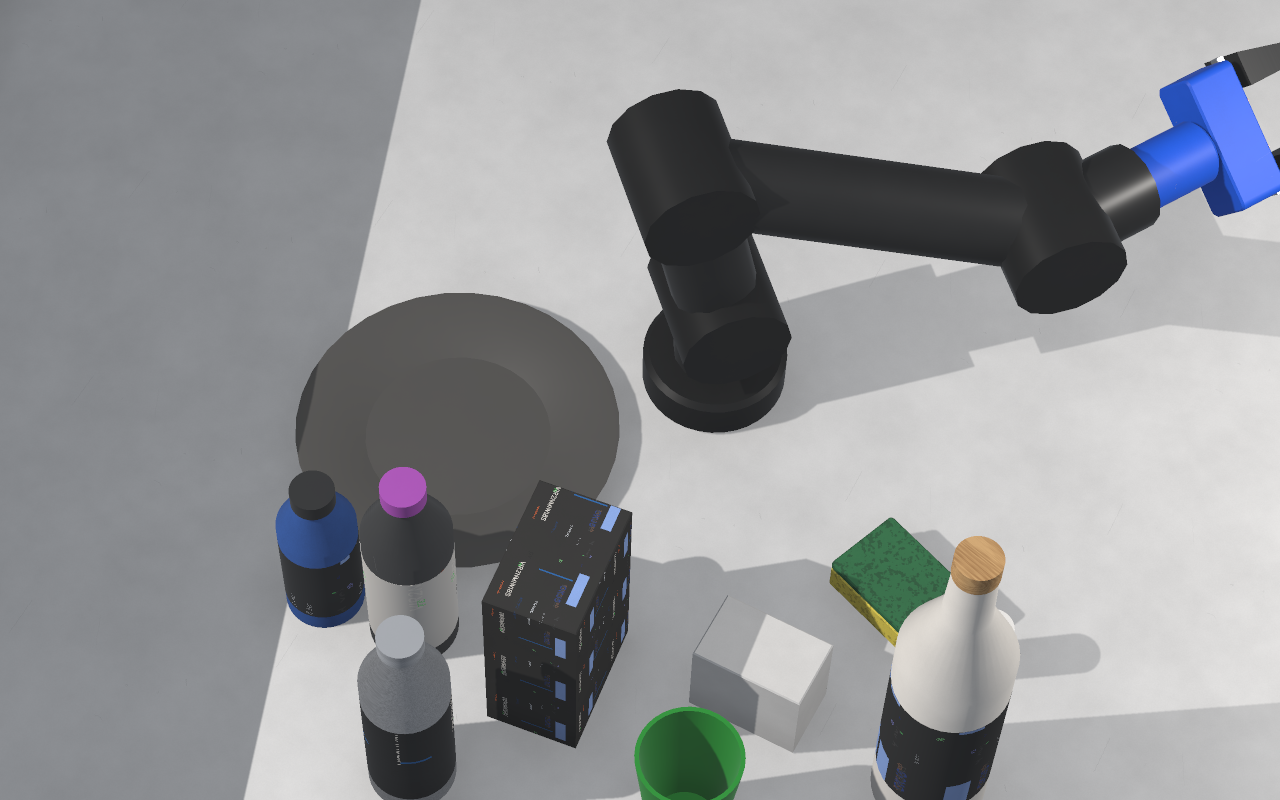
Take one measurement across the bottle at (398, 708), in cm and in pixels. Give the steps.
Actual size ≈ 5.6 cm
Edge pixels: (361, 712), (451, 704)
Size in pixels = √((451 − 361)² + (712 − 704)²) = 90 px
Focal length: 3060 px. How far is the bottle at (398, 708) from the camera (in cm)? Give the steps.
Depth = focal length × actual size ÷ size in pixels = 3060 × 5.6 ÷ 90 = 190.4 cm
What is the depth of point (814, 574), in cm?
211.1
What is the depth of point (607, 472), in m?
2.133
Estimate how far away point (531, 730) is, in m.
2.039
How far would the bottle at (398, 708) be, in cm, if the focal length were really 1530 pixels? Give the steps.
Depth = focal length × actual size ÷ size in pixels = 1530 × 5.6 ÷ 90 = 95.2 cm
